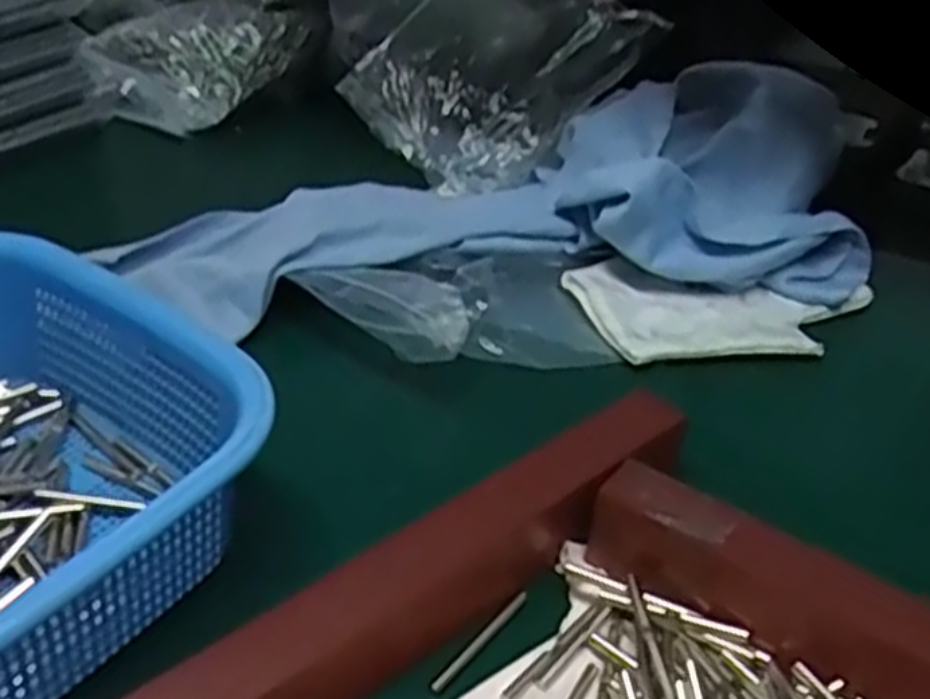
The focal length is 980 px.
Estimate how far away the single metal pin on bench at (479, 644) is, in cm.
35.2
